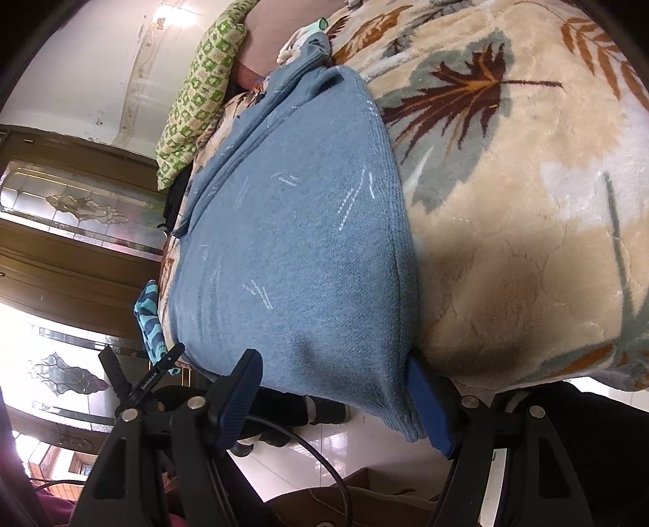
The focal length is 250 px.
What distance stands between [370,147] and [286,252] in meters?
0.096

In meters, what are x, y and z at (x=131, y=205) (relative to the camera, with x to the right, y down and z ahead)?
(-1.121, -0.447, 1.033)

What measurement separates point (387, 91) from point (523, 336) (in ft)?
0.614

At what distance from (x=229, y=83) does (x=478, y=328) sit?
0.891 metres

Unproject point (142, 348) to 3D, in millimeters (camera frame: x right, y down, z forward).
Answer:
(-986, 335, 1016)

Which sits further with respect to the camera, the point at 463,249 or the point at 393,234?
the point at 393,234

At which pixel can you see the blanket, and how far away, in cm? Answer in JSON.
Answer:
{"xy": [527, 202], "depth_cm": 7.5}

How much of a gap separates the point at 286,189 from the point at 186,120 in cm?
71.5

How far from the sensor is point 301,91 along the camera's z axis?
0.250 metres

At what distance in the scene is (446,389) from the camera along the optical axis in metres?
0.082

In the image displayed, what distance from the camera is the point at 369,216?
131 millimetres

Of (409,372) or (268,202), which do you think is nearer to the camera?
(409,372)

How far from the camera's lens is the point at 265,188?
0.795 ft

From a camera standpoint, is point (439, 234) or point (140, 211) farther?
point (140, 211)

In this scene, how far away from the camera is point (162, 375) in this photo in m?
0.295

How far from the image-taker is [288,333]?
0.168m

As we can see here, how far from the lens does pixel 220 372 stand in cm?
29.0

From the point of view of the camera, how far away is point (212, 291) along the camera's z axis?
285 mm
